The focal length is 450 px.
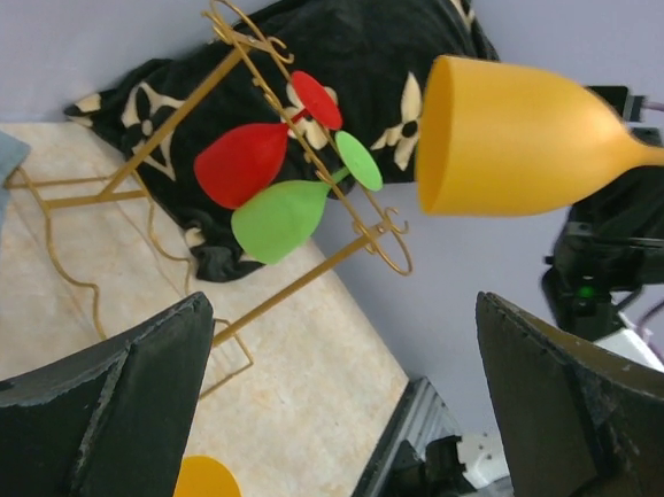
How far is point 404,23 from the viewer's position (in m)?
0.693

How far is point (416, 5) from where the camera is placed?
2.285ft

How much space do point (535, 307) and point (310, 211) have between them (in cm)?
61.1

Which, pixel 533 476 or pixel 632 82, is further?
pixel 632 82

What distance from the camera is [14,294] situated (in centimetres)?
48.3

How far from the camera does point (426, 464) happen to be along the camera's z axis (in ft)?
2.374

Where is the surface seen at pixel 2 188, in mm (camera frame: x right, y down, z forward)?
(-387, -70, 530)

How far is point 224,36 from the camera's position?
0.418 meters

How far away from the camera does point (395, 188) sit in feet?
3.090

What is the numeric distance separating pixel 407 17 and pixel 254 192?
39.7 centimetres

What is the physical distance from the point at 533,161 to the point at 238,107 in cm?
54.5

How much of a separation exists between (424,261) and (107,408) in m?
0.912

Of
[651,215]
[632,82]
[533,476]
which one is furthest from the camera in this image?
[632,82]

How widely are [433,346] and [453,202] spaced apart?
2.790 feet

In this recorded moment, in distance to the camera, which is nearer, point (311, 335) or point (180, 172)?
point (180, 172)

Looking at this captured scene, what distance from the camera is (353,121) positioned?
0.707 meters

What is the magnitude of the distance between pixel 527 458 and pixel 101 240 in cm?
60.9

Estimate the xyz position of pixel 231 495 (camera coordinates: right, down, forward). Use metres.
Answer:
(-0.083, 0.205, 0.374)

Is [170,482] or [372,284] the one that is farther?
[372,284]

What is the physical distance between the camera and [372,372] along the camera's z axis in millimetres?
904

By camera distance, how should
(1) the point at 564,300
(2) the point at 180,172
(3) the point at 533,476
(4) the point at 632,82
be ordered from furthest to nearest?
(4) the point at 632,82 → (2) the point at 180,172 → (1) the point at 564,300 → (3) the point at 533,476

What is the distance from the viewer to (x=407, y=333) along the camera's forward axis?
1030 millimetres

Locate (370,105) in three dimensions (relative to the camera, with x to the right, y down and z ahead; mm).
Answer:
(61, -226, 704)
